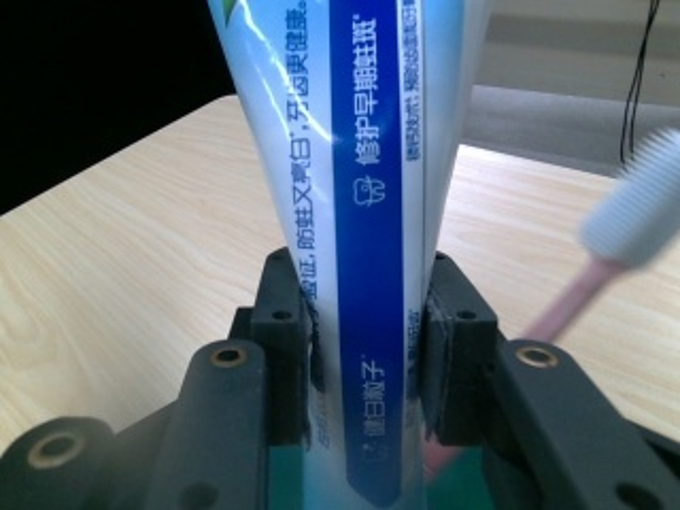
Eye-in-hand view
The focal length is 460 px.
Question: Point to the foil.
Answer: No foil in view

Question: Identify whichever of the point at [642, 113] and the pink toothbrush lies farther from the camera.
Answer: point at [642, 113]

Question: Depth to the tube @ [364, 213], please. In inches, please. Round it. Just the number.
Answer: 3

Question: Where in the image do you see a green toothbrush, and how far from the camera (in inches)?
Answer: Not in frame

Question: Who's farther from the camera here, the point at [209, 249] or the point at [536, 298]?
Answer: point at [209, 249]

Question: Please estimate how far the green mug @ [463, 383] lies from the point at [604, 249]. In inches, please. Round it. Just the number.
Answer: No green mug in this image

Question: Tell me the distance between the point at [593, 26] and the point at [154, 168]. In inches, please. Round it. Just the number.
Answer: 44

